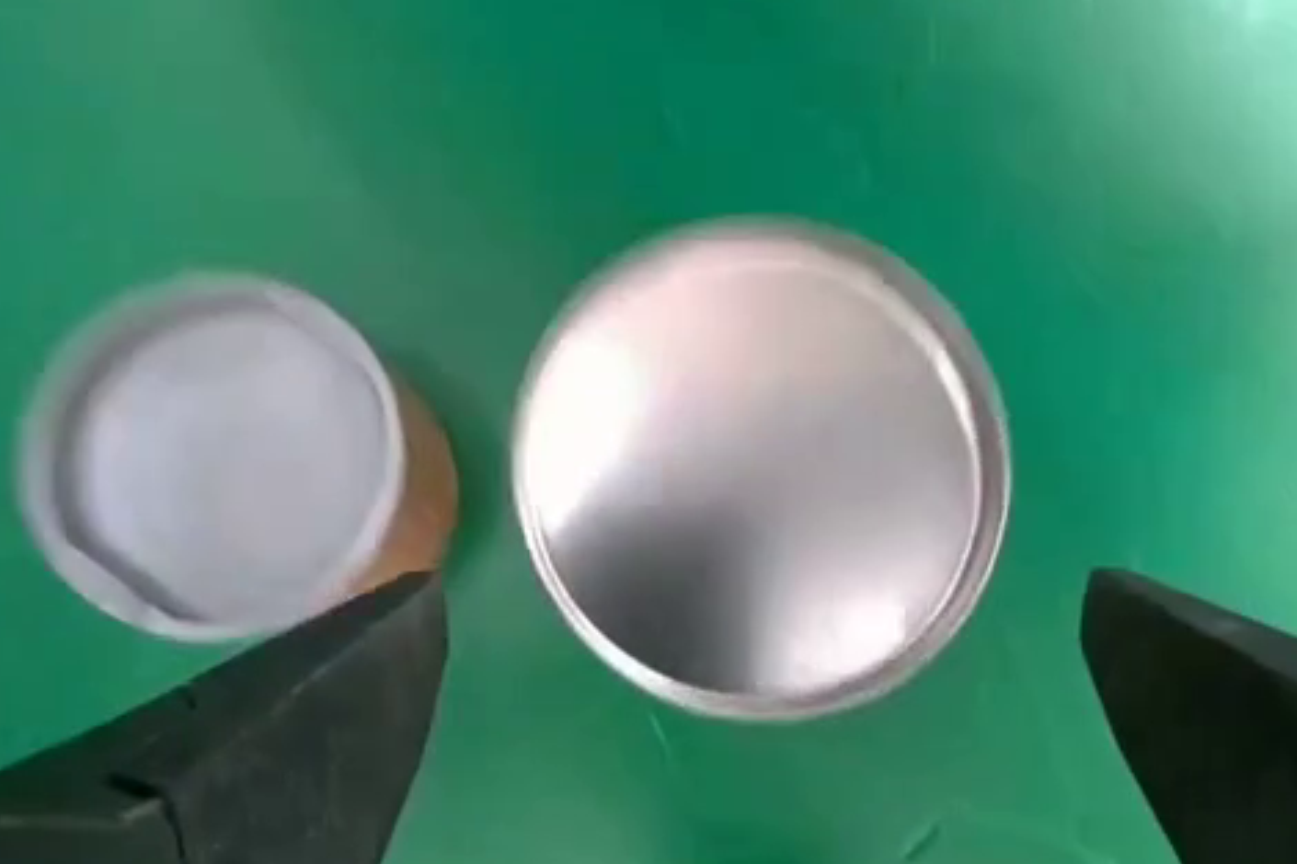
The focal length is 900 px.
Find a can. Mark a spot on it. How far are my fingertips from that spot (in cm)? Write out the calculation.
Where the fingertips would meet: at (795, 630), depth ~ 10.9 cm
Can: at (238, 467), depth ~ 16.6 cm
Forward = object depth - fingertip depth = 16.6 - 10.9 = 5.7 cm
Right of the fingertips ~ -9.7 cm
Down from the fingertips ~ -2.0 cm
Distance = sqrt(forward**2 + right**2 + down**2) = sqrt(5.7**2 + (-9.7)**2 + (-2.0)**2) = 11.4 cm
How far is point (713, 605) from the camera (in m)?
0.123
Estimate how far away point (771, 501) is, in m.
0.126
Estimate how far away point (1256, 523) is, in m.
0.228
